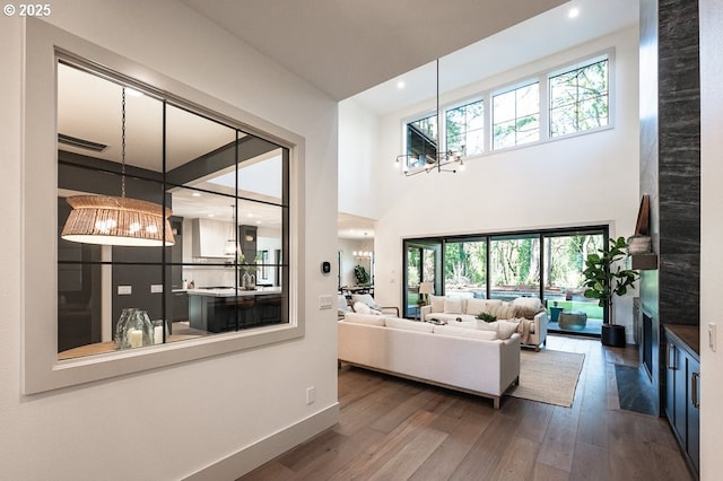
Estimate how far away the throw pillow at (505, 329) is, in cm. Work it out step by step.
Edge pixels: (496, 329), (517, 329)
Actual span: about 24.6 cm
Apparent span = 517 - 496 = 21 px
Focal length: about 340 px
Distance from the camera = focal length * actual span / apparent span = 340 * 24.6 / 21 = 398.3 cm
